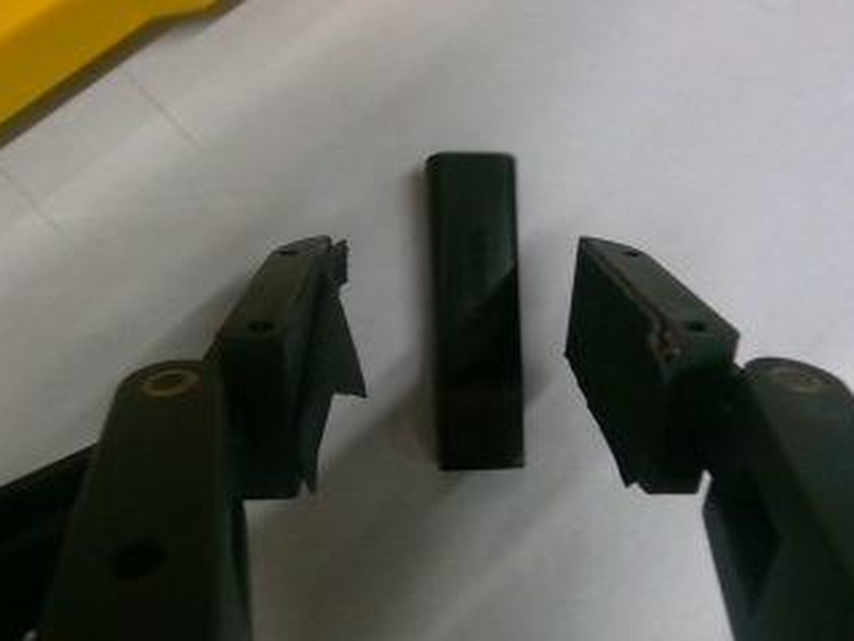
the small black bar at pixel (471, 201) len (centimetres): 6
